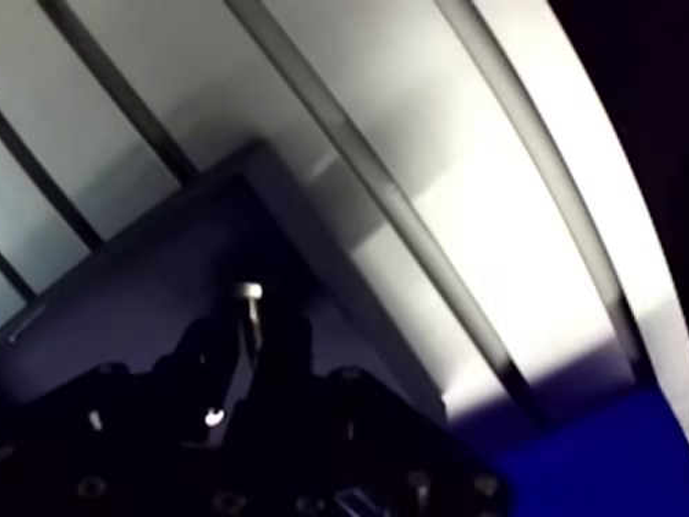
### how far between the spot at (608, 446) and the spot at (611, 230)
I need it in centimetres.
Straight line: 8.7 centimetres.

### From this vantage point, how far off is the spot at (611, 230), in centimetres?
The spot at (611, 230) sits about 16.5 centimetres away.

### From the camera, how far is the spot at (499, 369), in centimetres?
20.4 centimetres from the camera.

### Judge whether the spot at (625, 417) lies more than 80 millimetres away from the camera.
Yes

